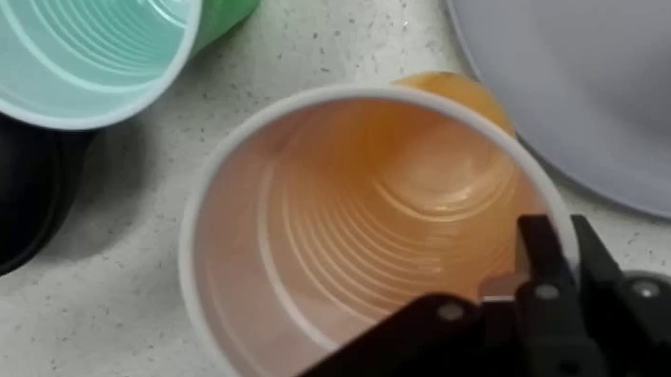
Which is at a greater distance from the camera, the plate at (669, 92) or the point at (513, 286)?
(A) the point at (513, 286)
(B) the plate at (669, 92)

(B)

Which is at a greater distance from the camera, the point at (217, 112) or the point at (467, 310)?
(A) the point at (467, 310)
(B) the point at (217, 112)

(B)

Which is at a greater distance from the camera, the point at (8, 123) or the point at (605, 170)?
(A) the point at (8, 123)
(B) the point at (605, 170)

(A)

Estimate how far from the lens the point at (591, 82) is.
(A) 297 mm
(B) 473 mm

(A)

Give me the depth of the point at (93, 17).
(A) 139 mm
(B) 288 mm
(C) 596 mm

(B)

